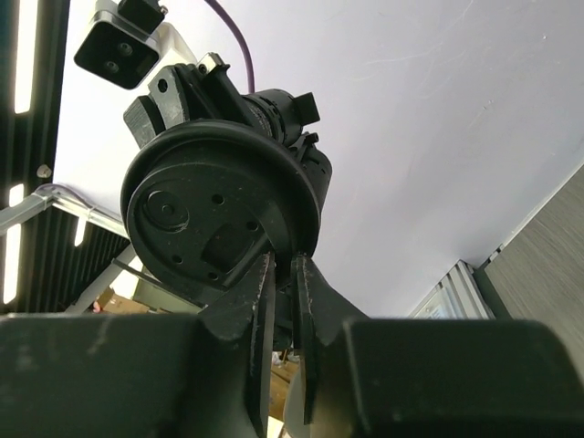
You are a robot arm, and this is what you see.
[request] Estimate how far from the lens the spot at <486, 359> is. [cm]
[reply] 3.2
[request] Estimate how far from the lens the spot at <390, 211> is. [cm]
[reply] 75.9
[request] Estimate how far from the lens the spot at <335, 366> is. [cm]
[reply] 3.6
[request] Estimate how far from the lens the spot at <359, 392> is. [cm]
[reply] 3.1
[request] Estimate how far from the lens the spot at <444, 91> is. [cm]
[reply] 63.0
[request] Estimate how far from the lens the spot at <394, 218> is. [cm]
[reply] 76.6
